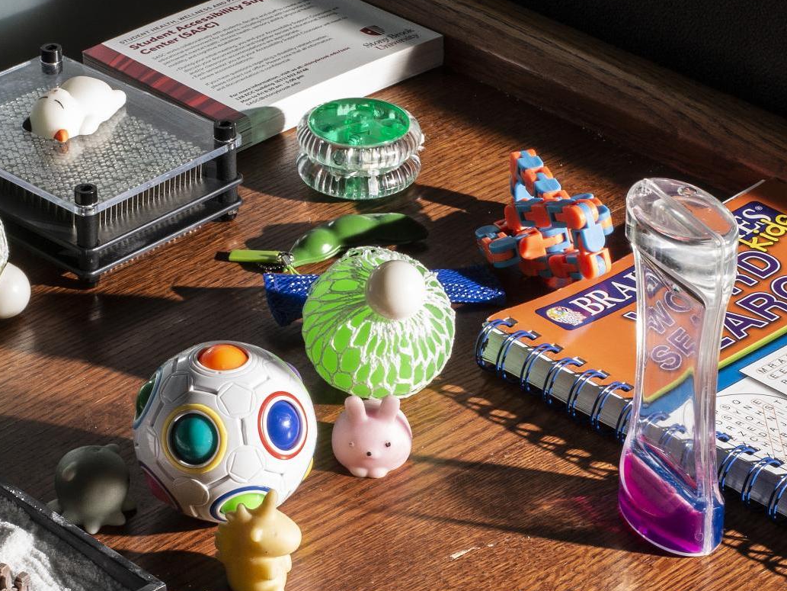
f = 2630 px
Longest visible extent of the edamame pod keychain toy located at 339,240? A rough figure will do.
about 0.09 metres
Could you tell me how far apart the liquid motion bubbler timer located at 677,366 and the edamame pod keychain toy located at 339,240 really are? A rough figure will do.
about 0.24 metres
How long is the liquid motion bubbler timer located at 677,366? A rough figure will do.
about 0.14 metres
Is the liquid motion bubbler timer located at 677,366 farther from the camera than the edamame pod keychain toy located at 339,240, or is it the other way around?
the edamame pod keychain toy
